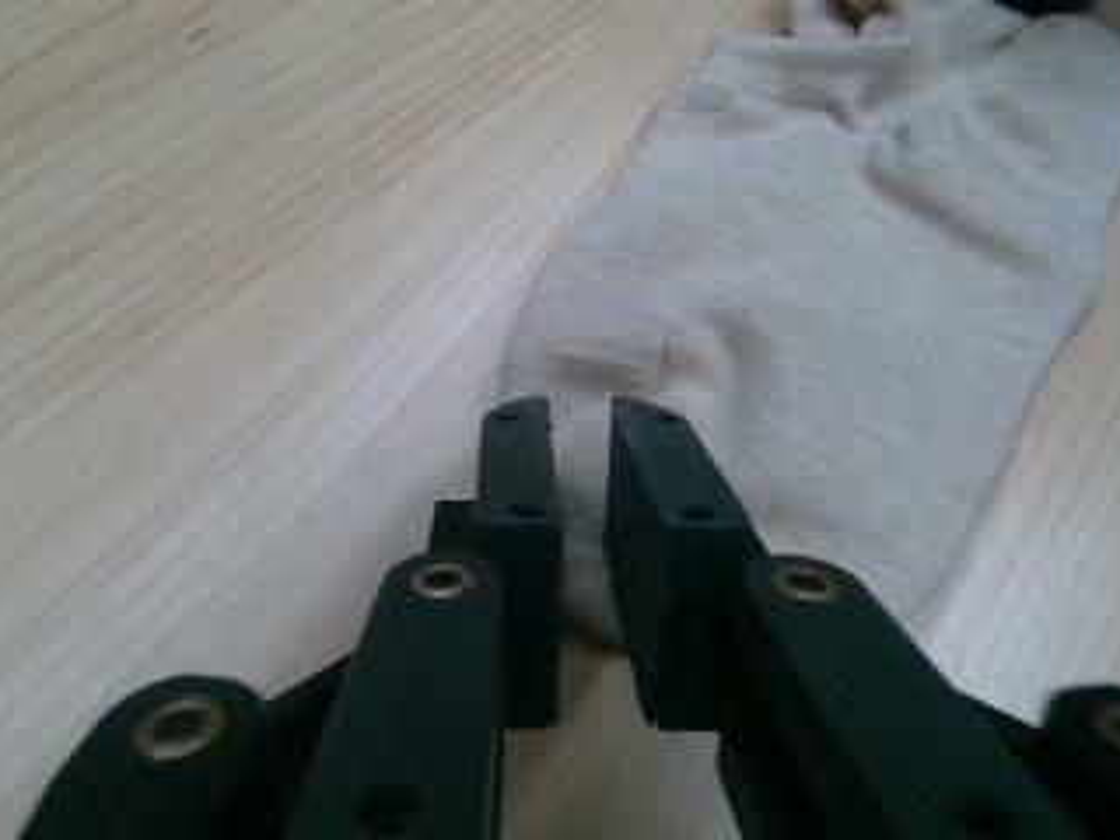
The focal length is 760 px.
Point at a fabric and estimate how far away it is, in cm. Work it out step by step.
Pixel: (820, 281)
Endpoints: (604, 200), (1024, 416)
Span in the image = sqrt((1024 - 604)^2 + (416 - 200)^2) = 472 px
Real span ≈ 7.7 cm
Distance = focal length * real span / span in the image = 760 * 7.7 / 472 = 12.4 cm
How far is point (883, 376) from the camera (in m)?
0.107
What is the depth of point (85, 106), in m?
0.150
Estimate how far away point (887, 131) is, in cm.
14.3
